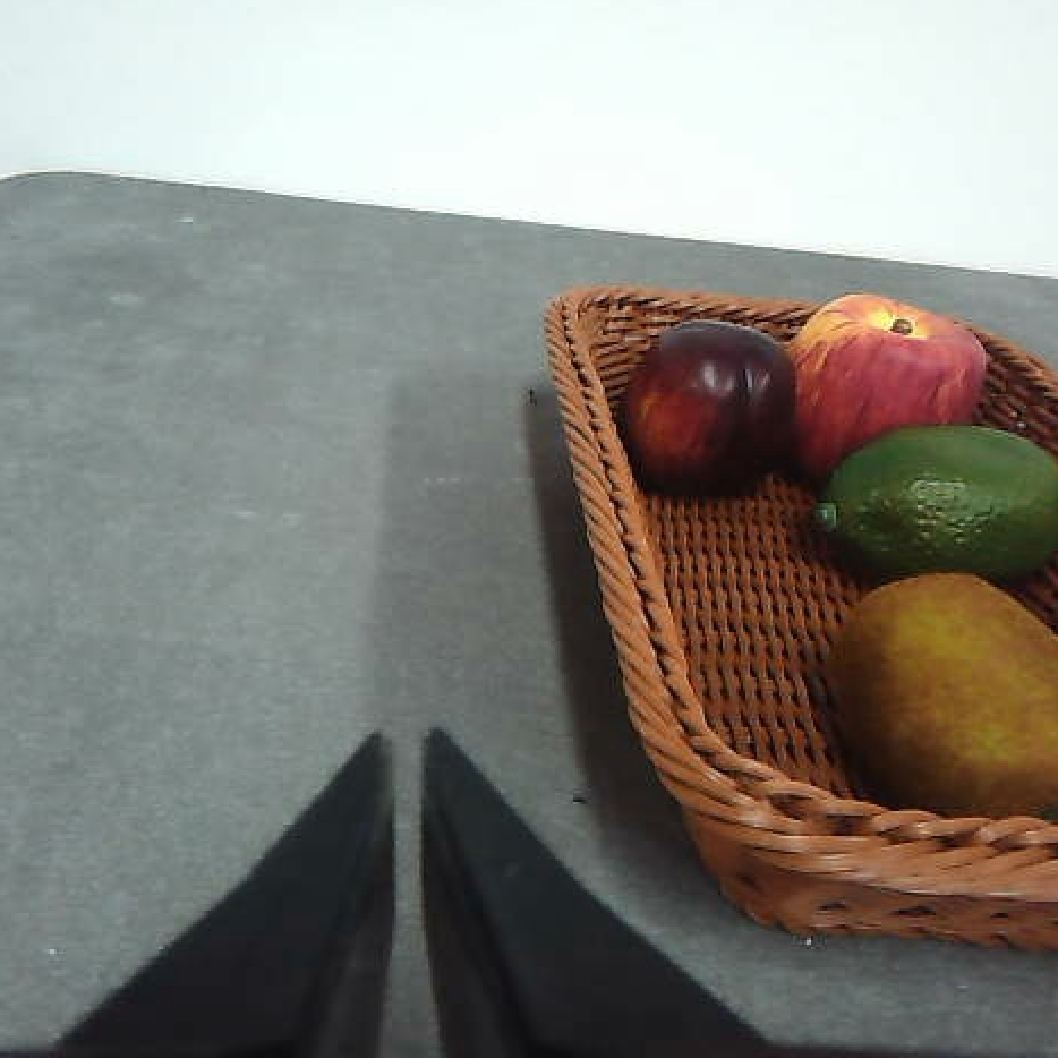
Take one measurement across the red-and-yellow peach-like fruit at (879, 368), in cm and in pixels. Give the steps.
Actual size ≈ 6.7 cm
Opposite edges: (793, 402), (972, 333)
Apparent size = sqrt((972 - 793)^2 + (402 - 333)^2) = 192 px
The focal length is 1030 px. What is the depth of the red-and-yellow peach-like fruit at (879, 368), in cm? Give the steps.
Depth = focal length * actual size / apparent size = 1030 * 6.7 / 192 = 35.9 cm
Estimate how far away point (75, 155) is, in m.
0.678
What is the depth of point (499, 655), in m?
0.315
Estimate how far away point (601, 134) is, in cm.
67.2
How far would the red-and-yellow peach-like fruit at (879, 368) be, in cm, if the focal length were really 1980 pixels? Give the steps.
Depth = focal length * actual size / apparent size = 1980 * 6.7 / 192 = 69.1 cm
